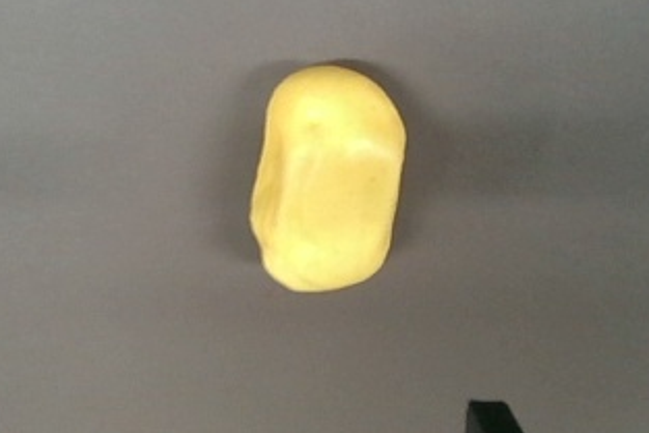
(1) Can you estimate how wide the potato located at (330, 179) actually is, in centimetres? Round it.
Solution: About 5 cm across.
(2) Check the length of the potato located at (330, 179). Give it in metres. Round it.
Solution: I'd say 0.09 m.
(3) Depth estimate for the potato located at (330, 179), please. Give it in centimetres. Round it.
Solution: Approximately 30 cm.
